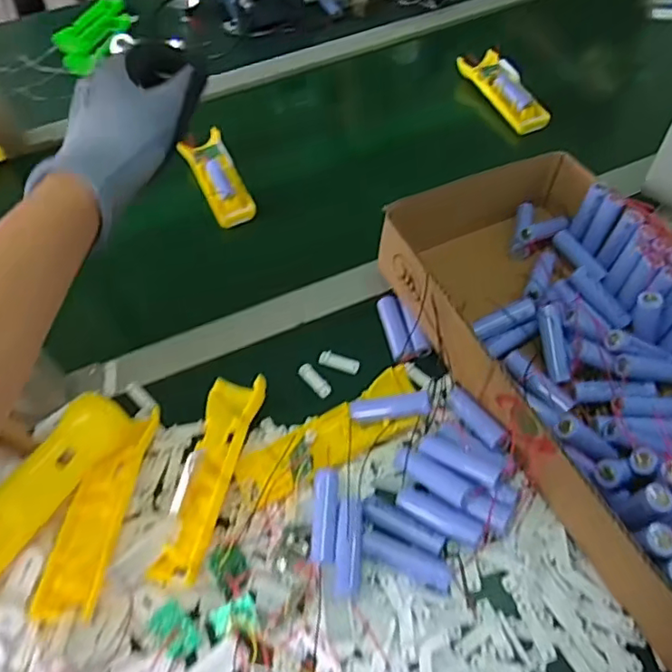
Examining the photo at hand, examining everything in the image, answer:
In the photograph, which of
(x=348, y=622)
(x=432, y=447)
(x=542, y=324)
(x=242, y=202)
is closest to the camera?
(x=348, y=622)

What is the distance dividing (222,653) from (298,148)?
33.14 inches

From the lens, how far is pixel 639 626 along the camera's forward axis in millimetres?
363

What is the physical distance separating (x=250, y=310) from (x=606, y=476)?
13.55 inches

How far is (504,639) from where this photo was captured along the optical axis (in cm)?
37.9

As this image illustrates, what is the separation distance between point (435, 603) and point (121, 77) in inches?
15.65

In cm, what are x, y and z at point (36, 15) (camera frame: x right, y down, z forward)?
(-54.1, -57.9, 102.3)

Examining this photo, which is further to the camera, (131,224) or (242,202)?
(131,224)

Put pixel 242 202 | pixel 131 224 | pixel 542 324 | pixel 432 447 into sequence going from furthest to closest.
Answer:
pixel 131 224 > pixel 242 202 > pixel 542 324 > pixel 432 447

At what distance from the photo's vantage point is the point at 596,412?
1.530 ft

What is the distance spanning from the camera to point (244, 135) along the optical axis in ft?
3.245

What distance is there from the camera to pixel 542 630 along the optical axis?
37.7 centimetres

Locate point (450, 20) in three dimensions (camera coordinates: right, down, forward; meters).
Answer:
(0.166, -0.456, 0.818)

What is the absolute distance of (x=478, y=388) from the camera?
0.449 meters

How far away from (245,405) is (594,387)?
280mm

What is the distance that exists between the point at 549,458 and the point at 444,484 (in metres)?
0.078

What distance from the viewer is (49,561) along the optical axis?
0.395 metres

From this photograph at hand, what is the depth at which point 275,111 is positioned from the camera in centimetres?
97.4

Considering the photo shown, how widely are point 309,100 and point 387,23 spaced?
7.00 inches

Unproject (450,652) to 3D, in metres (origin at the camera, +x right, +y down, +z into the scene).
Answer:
(0.076, 0.210, 0.375)

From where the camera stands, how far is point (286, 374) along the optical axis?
56.0 cm

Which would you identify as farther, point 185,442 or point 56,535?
point 185,442

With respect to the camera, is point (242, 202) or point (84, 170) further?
point (242, 202)
